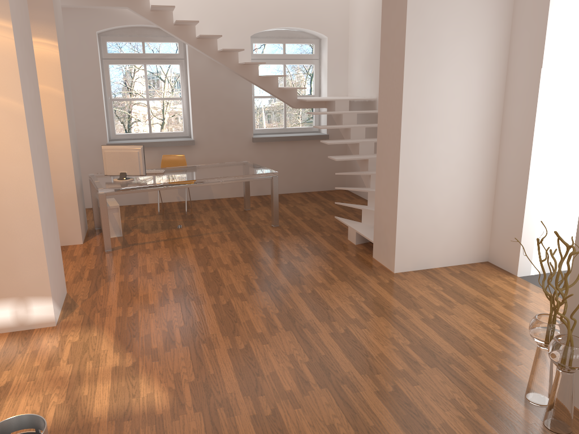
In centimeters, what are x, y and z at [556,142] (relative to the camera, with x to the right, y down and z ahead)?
(252, -71, 472)

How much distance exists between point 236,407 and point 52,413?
1.09 meters

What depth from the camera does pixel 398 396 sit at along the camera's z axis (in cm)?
312

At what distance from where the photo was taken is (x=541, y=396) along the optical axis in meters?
3.00

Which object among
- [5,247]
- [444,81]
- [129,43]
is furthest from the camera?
[129,43]

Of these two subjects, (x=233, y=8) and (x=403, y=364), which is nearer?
(x=403, y=364)

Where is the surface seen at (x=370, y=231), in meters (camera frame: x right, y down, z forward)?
(0.95, 0.17, 5.89)

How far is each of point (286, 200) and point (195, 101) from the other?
84.5 inches

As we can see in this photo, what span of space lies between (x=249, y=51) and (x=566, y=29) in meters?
4.81

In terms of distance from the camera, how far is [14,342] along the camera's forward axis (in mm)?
3815

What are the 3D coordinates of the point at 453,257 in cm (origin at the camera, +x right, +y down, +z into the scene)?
(172, 43, 527)

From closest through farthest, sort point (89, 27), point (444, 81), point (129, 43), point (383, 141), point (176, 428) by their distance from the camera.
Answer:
point (176, 428) < point (444, 81) < point (383, 141) < point (89, 27) < point (129, 43)

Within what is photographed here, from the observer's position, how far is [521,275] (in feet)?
16.4

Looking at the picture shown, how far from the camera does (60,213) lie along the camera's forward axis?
5975 mm

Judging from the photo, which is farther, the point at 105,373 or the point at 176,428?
the point at 105,373

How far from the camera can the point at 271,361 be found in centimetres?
353

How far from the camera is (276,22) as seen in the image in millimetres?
7994

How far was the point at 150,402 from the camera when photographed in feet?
10.1

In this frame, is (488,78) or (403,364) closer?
(403,364)

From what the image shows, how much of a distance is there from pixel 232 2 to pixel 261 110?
289cm

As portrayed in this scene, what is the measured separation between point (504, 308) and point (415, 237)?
112 centimetres

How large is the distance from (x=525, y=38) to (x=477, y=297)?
243 cm

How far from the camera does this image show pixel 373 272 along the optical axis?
5144mm
